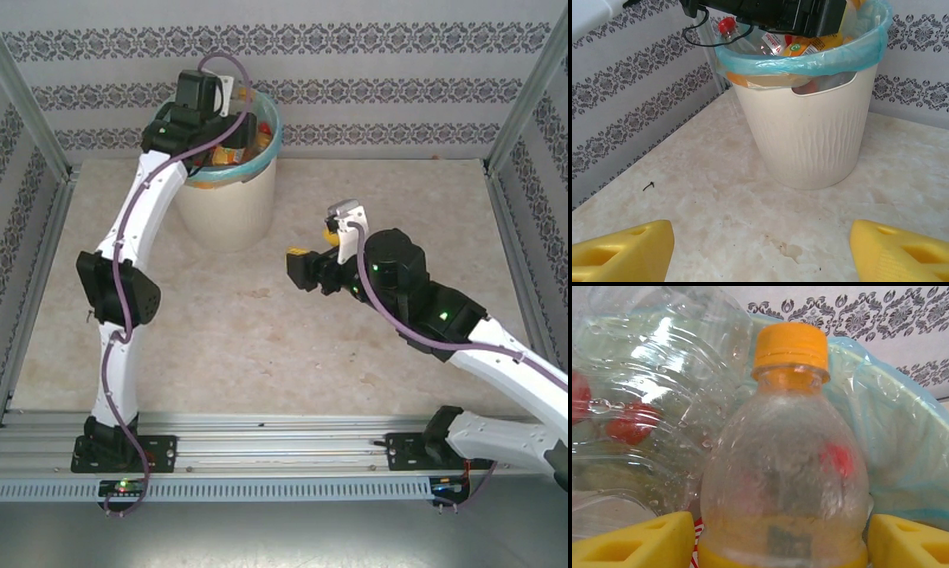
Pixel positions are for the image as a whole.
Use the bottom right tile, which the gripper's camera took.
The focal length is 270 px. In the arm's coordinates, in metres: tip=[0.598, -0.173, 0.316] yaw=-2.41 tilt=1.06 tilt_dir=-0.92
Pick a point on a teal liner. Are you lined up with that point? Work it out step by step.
Teal liner: pixel (907, 440)
Where the gripper would land if lowered vertically: (781, 526)
Error right in the image: about 0.066 m
Error up in the image: about 0.048 m
Image right, in the arm's axes = (cos(yaw), sin(yaw)) = (cos(-2.41), sin(-2.41)) = (-0.744, -0.668)
Image up, in the arm's axes = (-sin(yaw), cos(yaw)) = (0.668, -0.744)
Move = error right * image right + error up * image up = 0.066 * (-0.744, -0.668) + 0.048 * (0.668, -0.744) = (-0.017, -0.080) m
New position = tip + move = (0.598, -0.173) + (-0.017, -0.080) = (0.581, -0.253) m
Distance to move = sqrt((-0.017)^2 + (-0.080)^2) = 0.082 m
Lined up (within 0.02 m)? 0.082 >= 0.02, so no
